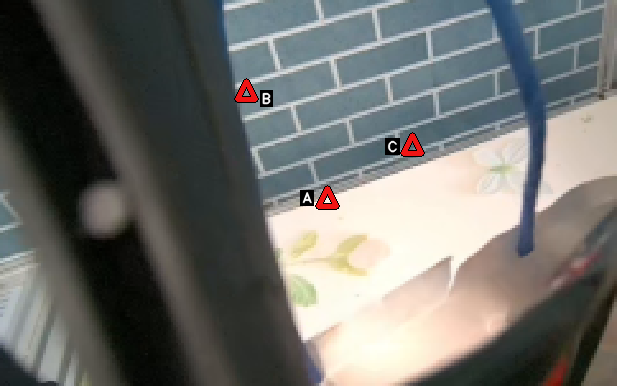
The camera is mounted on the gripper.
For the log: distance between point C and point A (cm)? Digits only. 13.7
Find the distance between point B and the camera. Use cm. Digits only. 56.9
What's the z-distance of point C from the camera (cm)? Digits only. 63.7
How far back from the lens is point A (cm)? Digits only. 60.3
